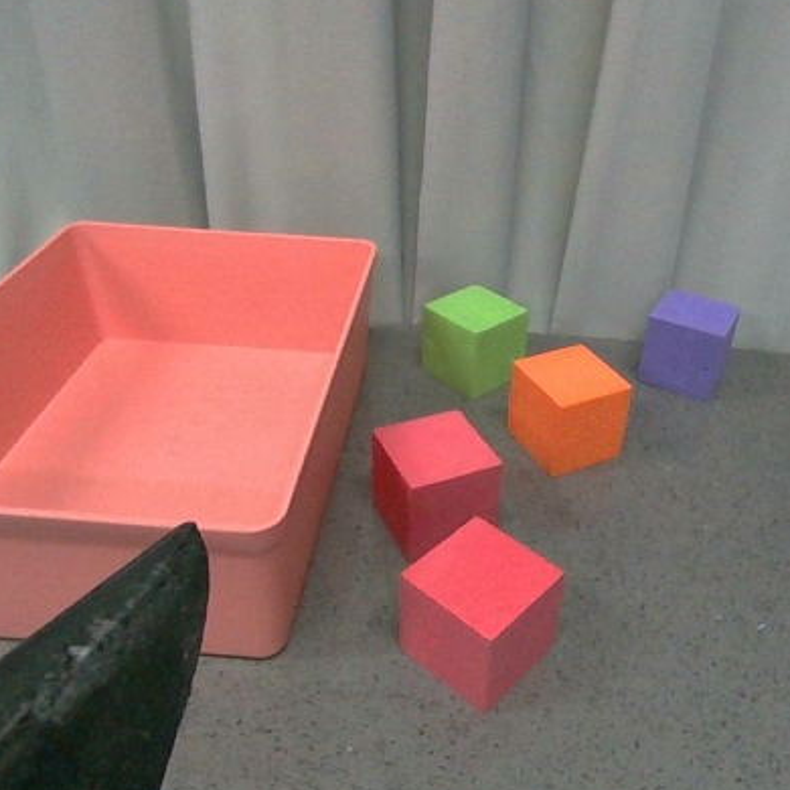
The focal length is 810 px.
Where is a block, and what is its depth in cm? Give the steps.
Location: (481, 596)
Endpoints: (430, 670), (526, 547)
Span in the image = sqrt((526 - 430)^2 + (670 - 547)^2) = 156 px
Actual span: about 7.9 cm
Depth = focal length * actual span / span in the image = 810 * 7.9 / 156 = 41.0 cm
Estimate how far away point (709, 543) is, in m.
0.51
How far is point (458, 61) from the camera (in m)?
0.59
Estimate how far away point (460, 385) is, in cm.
64.0
